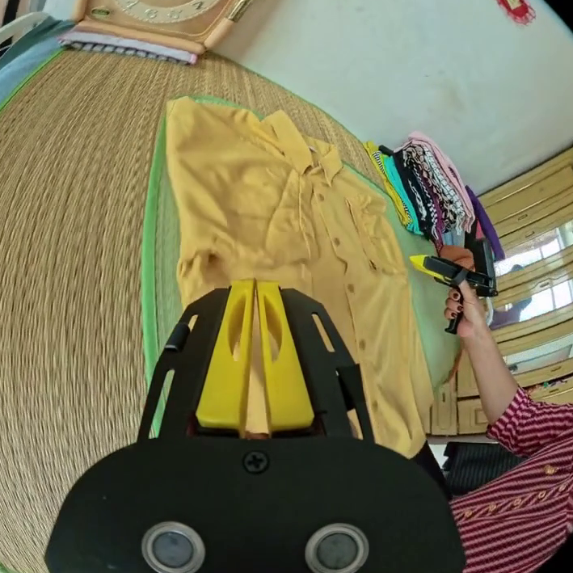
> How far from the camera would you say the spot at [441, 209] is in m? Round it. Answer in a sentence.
The depth of the spot at [441, 209] is 0.71 m.
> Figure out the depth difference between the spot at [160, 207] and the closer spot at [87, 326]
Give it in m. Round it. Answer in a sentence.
From the viewpoint, the spot at [160, 207] is farther than the spot at [87, 326] by approximately 0.08 m.
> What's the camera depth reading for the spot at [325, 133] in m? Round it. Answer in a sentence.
The range from the camera to the spot at [325, 133] is 0.61 m.
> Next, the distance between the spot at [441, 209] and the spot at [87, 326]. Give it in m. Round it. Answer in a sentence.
As the crow flies, the spot at [441, 209] to the spot at [87, 326] is 0.98 m.
